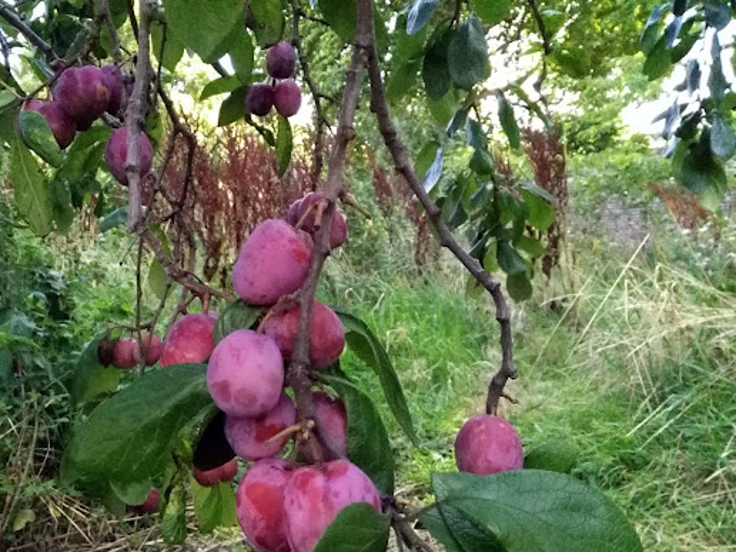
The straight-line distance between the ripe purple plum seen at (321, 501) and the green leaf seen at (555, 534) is 10.1 cm.
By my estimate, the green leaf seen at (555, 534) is 51.2 cm from the camera.
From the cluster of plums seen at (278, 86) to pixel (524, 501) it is 59.3 cm.
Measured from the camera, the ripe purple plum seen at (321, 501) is 50.5 cm away.
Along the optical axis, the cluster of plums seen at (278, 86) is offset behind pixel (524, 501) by 50.7 cm.
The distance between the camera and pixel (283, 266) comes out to 58.1 cm.
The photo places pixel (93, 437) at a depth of 57.7 cm.
